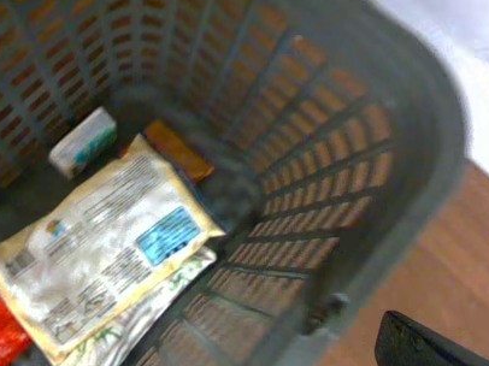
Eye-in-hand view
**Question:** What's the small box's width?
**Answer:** Around 4 centimetres across.

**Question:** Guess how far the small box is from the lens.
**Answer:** I'd estimate 40 centimetres.

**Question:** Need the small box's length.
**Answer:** Estimated 8 centimetres.

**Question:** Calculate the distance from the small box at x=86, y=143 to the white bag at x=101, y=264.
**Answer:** Approximately 12 centimetres.

